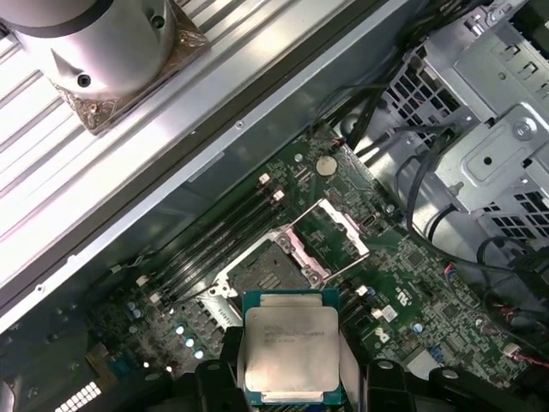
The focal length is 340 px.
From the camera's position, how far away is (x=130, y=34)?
0.989 ft

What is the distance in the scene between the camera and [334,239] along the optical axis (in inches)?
12.83

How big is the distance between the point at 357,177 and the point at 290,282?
0.12m

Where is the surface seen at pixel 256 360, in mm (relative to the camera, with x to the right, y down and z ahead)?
(-7, 68, 153)

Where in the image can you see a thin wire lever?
[352,263]

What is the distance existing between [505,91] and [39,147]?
44.1cm

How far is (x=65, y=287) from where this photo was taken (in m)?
0.24

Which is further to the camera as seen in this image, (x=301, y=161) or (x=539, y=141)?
(x=301, y=161)

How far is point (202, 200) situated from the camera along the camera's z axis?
291 millimetres

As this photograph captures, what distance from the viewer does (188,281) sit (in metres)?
0.32

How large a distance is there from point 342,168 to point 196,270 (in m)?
0.17

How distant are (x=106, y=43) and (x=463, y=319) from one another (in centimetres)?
40.9

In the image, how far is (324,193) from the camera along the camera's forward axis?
1.082 ft

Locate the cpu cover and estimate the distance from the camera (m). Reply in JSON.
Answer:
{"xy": [351, 227], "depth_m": 0.280}

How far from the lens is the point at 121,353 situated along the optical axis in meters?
0.32

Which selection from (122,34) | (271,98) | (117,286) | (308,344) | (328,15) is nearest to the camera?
(308,344)

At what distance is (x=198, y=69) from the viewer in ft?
1.20

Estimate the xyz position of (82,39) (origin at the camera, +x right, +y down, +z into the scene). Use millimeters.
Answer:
(-158, -142, 280)

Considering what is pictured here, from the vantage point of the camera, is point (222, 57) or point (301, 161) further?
point (222, 57)
